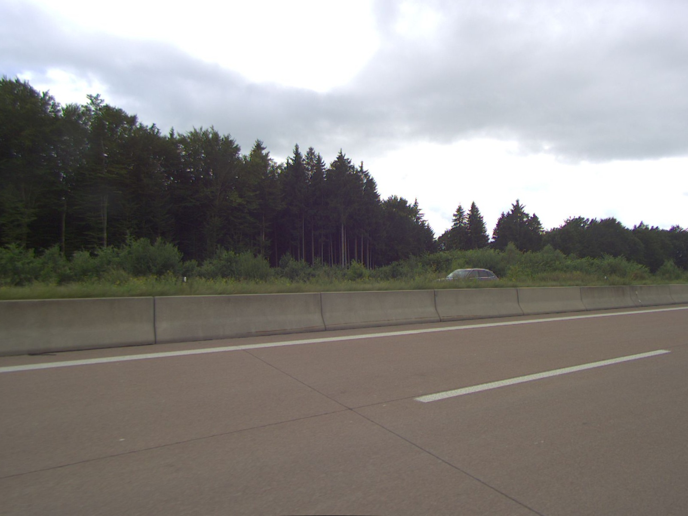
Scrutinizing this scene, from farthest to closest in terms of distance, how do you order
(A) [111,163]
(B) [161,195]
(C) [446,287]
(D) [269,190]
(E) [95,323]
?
(D) [269,190] → (B) [161,195] → (A) [111,163] → (C) [446,287] → (E) [95,323]

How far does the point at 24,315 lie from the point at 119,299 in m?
1.37

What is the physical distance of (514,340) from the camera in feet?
27.0

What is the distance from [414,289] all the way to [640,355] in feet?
16.7

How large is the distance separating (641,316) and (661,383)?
8.47 metres

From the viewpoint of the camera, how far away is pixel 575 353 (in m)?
7.17

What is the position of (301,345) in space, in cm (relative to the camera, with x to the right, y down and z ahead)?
(-75, 147, 734)

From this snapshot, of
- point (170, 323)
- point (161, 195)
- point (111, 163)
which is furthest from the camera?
point (161, 195)

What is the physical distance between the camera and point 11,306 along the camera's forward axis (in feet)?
21.5

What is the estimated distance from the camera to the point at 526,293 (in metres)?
13.6

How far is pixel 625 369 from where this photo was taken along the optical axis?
246 inches

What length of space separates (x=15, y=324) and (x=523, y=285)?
512 inches

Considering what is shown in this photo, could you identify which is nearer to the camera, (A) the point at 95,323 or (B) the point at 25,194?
(A) the point at 95,323

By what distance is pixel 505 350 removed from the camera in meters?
7.38

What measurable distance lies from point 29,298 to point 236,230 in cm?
6143

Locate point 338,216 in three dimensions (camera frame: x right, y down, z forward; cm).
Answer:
(-113, -729, 7799)

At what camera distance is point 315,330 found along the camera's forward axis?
8.78 metres

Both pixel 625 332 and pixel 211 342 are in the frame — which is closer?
pixel 211 342

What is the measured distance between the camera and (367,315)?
10083 millimetres

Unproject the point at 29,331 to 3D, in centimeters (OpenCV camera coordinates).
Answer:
(-498, 113, 657)

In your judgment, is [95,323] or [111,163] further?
[111,163]

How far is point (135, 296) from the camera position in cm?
750

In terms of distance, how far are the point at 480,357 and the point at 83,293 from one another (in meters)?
6.76
